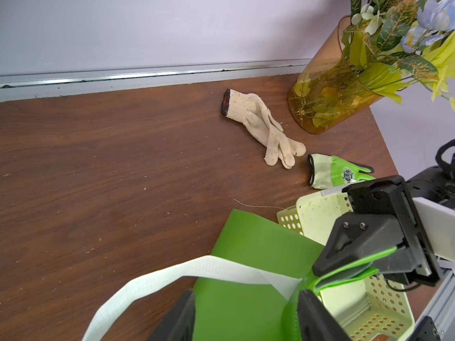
[INFO] lateral move to align with the green glove located at (334,172): 0.220 metres right.
[INFO] lateral move to align with the beige glove located at (243,107): 0.002 metres left.
[INFO] remaining TCP advance to the beige glove located at (243,107): 0.379 metres.
[INFO] Fingers up or down in cam image for the beige glove located at (243,107): Up.
[INFO] the green glove located at (334,172) range from camera: 0.468 metres.
